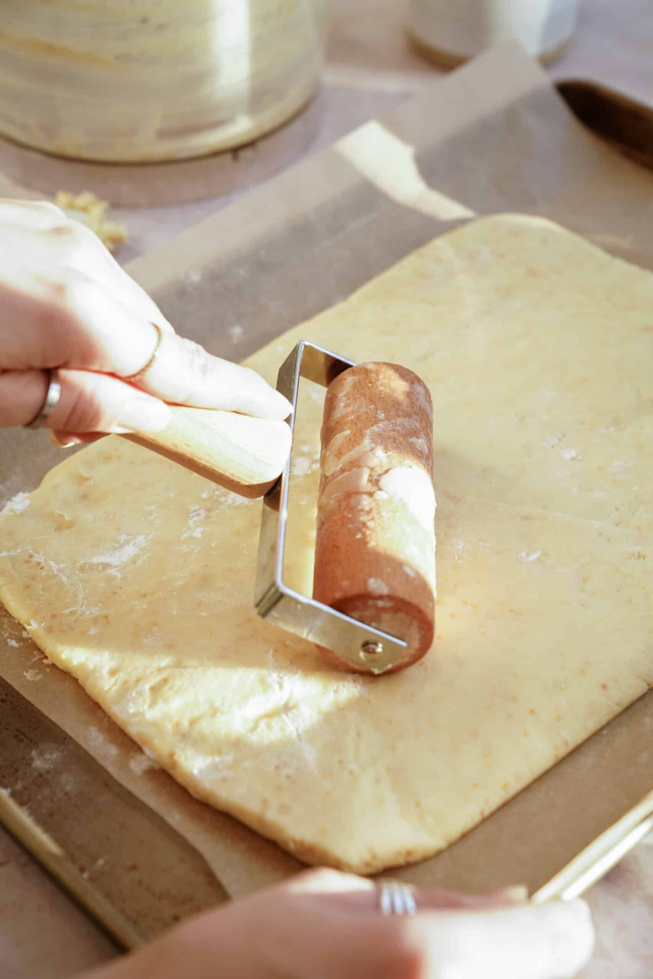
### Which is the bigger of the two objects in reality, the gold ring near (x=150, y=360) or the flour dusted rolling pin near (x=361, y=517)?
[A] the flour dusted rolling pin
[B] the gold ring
[A] the flour dusted rolling pin

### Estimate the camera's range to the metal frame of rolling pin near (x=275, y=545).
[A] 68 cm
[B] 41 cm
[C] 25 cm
[B] 41 cm

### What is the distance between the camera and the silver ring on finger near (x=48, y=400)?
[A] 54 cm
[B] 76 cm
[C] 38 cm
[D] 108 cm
[C] 38 cm

